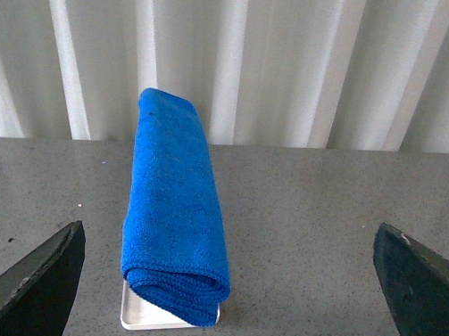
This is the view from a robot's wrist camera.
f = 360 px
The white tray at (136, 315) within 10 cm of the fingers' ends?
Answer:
No.
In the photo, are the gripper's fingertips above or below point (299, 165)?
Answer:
Below.
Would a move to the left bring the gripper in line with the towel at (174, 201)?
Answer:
Yes.
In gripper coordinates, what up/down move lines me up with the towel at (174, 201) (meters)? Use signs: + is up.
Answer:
-0.137
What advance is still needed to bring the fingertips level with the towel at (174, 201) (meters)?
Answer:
0.204
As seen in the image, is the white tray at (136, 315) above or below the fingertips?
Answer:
Below.
